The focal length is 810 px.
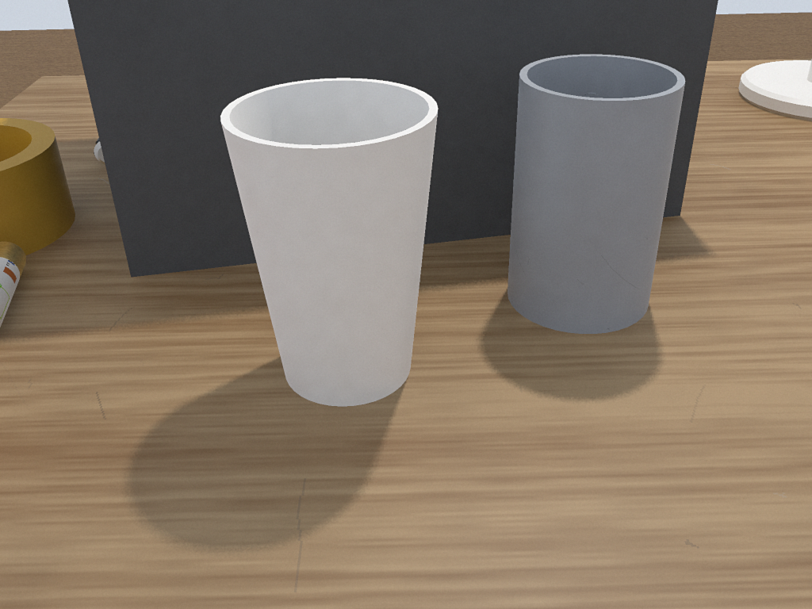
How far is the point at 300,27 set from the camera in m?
0.36

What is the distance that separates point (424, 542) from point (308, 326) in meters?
0.09

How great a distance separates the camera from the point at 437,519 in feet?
0.87

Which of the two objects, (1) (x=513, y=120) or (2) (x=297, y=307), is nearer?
(2) (x=297, y=307)

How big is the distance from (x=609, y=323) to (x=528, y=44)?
0.460 ft

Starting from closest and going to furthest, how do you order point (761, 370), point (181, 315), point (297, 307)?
1. point (297, 307)
2. point (761, 370)
3. point (181, 315)

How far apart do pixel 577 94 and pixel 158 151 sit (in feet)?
0.64

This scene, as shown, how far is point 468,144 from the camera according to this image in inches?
16.02

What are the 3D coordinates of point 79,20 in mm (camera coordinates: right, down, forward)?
(-138, -121, 342)

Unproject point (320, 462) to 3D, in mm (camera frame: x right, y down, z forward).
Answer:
(-31, 57, 290)

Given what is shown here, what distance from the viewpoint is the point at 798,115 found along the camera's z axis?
0.58 metres

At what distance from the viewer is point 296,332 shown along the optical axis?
29.9 cm

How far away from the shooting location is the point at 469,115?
0.40 m

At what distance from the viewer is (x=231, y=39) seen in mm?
358

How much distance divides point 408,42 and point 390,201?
0.453 ft

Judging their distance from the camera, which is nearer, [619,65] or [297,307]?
[297,307]

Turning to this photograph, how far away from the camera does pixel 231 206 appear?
399mm
